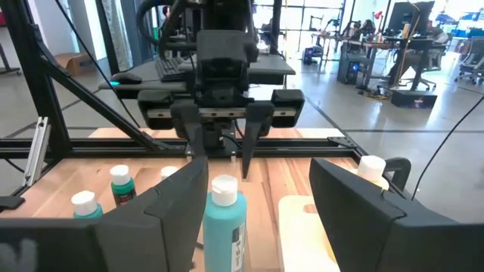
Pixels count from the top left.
If the gripper always grabs whichever remaining object is closest to the camera, would it grab the white cap at column 224, row 182 earlier than the teal bottle at column 123, row 189?
Answer:
Yes
If a grayscale depth render shows close things white and distant things black, which would be blacker, the white cap at column 224, row 182 or the teal bottle at column 123, row 189?
Answer:
The teal bottle
If this image were displayed normally, would the teal bottle at column 123, row 189 show up on the right or left half?
Answer:
Left
